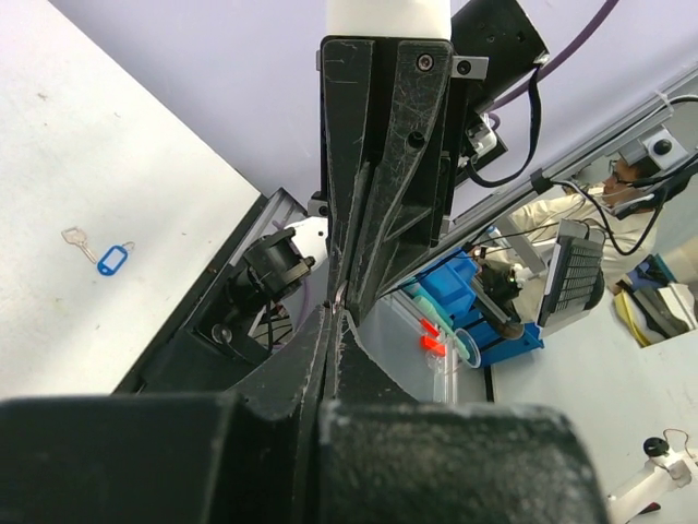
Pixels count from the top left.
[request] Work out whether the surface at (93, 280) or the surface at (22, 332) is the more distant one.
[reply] surface at (93, 280)
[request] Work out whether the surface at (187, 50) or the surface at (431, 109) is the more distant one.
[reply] surface at (187, 50)
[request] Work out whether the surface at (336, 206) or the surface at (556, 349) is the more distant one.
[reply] surface at (556, 349)
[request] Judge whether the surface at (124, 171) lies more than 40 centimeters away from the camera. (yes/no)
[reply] yes
